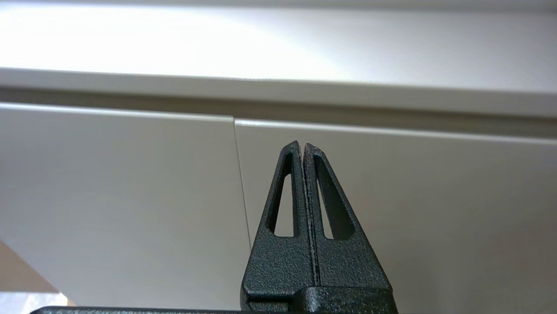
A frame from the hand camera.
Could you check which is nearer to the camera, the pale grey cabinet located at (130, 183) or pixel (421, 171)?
It's pixel (421, 171).
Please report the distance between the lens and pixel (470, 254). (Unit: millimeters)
389 mm, roughly.
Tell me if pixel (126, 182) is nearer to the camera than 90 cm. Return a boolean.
true
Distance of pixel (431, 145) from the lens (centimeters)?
Its depth is about 28.9 cm.
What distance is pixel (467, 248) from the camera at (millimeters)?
383 mm, roughly.
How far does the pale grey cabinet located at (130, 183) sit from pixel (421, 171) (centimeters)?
They're about 37.3 cm apart.
